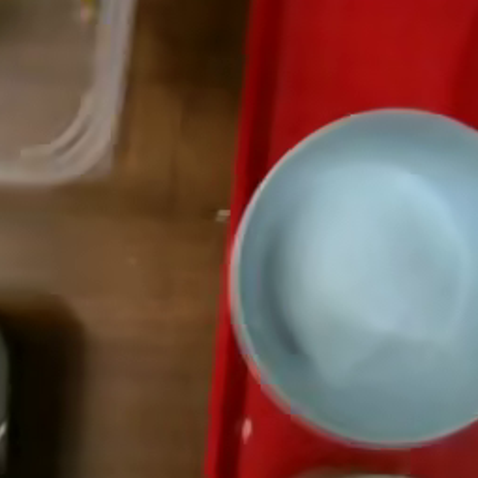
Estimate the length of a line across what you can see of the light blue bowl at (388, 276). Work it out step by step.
Actual size ≈ 12.0 cm
Edges: (392, 111), (392, 447)
Apparent size = 447 - 111 = 336 px
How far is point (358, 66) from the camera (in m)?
0.26
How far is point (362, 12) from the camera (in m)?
0.26
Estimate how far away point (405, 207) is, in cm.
26.4
